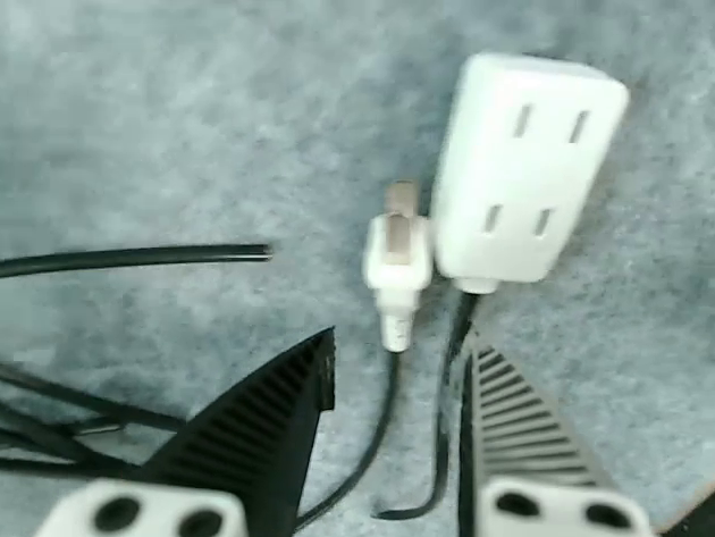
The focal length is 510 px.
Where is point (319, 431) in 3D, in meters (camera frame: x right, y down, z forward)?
(-0.013, 0.056, 0.176)

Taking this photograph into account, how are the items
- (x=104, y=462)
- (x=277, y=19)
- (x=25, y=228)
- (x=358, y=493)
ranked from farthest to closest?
1. (x=358, y=493)
2. (x=104, y=462)
3. (x=25, y=228)
4. (x=277, y=19)

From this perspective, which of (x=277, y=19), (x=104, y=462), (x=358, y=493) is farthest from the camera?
(x=358, y=493)

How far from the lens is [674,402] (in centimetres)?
17.6

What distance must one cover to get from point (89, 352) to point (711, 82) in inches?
6.91

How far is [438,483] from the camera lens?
0.190m

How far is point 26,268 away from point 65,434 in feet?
0.209

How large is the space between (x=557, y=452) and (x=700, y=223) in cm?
8.8

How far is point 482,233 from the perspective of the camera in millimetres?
112

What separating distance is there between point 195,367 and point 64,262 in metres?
0.048

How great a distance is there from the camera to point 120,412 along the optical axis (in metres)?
0.160

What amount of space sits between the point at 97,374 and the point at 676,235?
0.171 m

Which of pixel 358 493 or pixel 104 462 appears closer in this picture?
pixel 104 462

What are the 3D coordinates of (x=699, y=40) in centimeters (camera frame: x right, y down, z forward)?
(7.4, -4.9, 11.0)

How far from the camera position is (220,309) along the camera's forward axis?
0.145 m

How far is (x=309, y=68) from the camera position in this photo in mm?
110

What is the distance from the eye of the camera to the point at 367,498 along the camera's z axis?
0.655 ft

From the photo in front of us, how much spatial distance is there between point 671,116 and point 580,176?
1.37 inches

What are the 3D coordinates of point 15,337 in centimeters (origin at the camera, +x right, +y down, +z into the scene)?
(-9.8, 2.0, 14.7)

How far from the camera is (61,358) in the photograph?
15.2cm

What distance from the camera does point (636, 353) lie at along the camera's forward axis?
162 millimetres

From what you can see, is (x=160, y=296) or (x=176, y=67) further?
(x=160, y=296)

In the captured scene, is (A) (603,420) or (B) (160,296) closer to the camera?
(B) (160,296)
